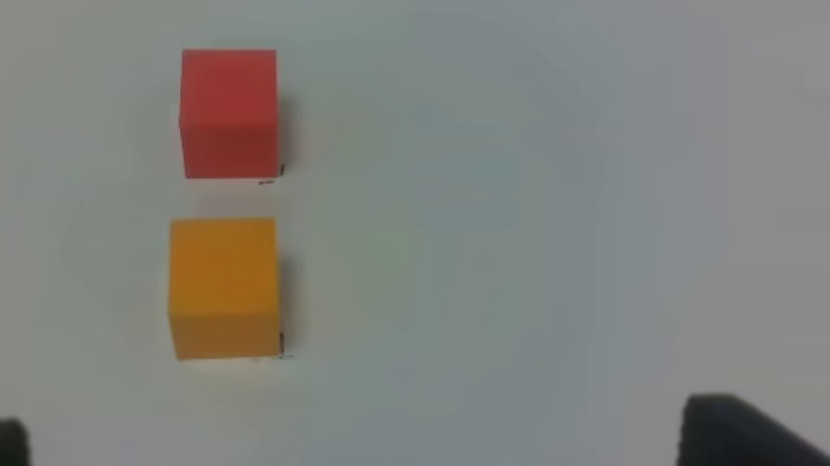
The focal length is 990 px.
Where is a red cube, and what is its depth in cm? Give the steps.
Position in the image: (226, 114)
Endpoints: (230, 49), (230, 177)
Span in the image = 177 - 49 = 128 px
True span ~ 5.6 cm
Distance = focal length * true span / span in the image = 990 * 5.6 / 128 = 43.3 cm
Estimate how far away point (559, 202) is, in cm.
44.0
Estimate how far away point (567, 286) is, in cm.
41.4
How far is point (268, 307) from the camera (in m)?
0.36
